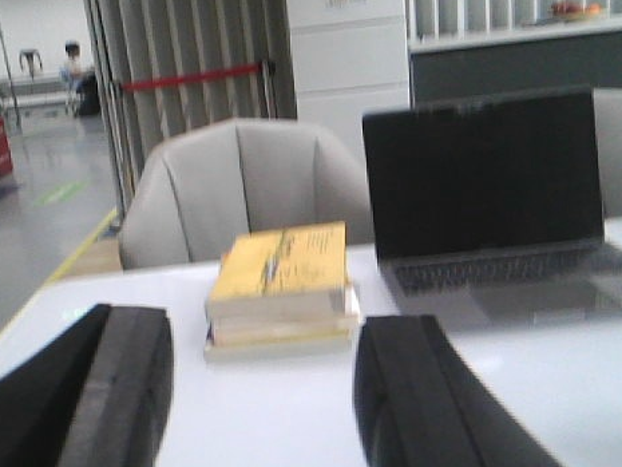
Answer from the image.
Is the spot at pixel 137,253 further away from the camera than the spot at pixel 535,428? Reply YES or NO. YES
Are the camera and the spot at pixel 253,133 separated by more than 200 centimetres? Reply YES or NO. NO
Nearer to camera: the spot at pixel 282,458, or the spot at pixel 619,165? the spot at pixel 282,458
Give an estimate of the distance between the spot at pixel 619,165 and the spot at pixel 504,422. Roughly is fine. roughly 121 centimetres
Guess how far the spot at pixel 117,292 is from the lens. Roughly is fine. roughly 90 centimetres
